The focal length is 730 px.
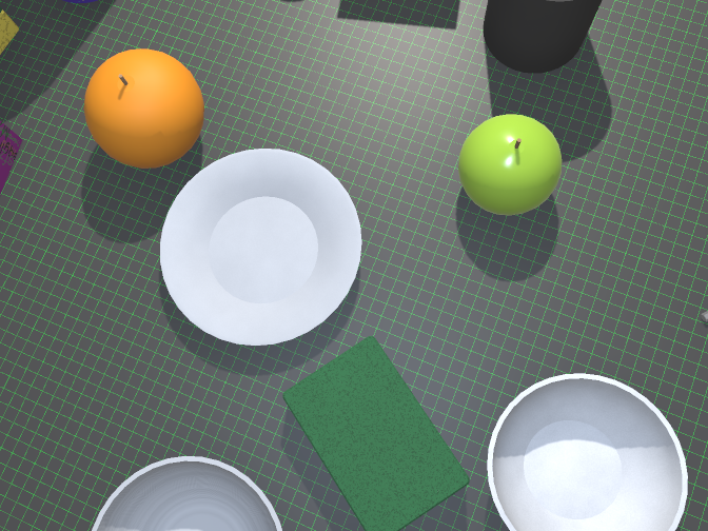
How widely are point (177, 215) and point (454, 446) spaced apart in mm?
245

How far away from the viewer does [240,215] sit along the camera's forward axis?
518 millimetres

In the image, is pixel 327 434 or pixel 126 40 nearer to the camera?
pixel 327 434

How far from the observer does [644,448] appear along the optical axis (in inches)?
17.93

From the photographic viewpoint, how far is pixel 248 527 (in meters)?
0.465

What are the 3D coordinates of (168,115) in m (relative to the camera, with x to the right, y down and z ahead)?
(-0.123, -0.099, 0.475)

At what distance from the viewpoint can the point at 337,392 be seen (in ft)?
1.507

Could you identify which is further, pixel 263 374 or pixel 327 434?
pixel 263 374

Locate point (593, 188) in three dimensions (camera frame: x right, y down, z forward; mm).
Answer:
(165, -54, 513)

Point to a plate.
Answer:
(260, 247)

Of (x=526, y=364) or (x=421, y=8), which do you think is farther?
(x=421, y=8)

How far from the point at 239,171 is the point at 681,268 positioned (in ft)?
1.007

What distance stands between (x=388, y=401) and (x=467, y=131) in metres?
0.204

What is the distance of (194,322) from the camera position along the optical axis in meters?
0.486

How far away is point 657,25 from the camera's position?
539 millimetres

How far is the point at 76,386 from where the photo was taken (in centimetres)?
49.9

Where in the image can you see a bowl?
(586, 459)

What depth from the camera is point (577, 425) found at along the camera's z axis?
1.545 feet

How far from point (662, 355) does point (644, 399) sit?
5.5cm
